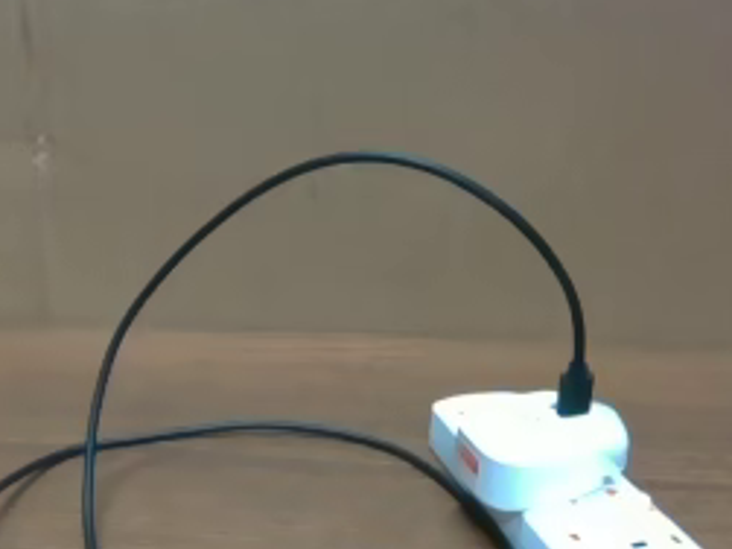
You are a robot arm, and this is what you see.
I need the actual distance from the brown cardboard wall at (243, 83) to the spot at (284, 249), not the on-screen one. [mm]
It's about 108 millimeters.
What depth does the camera see the spot at (637, 258) at? [mm]
Somewhere near 628 millimeters.
how far is the spot at (65, 232) from the spot at (637, 258) in real life
[mm]
About 366 millimeters apart.
is the brown cardboard wall at (243, 83) more distant from the lens than the spot at (351, 430)
True or false?
true
